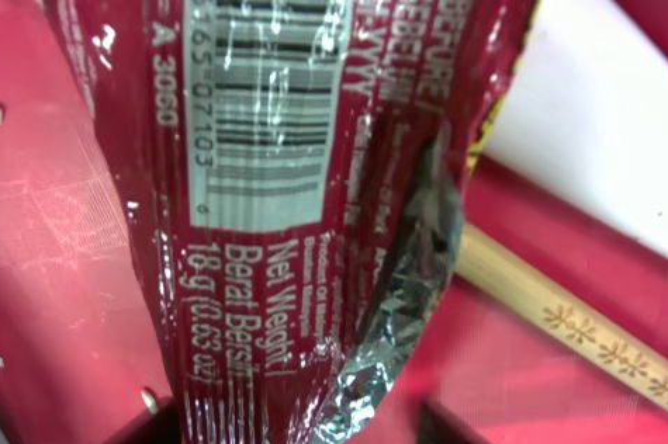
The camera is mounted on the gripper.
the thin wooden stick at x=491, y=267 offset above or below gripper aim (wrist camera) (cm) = up: 4
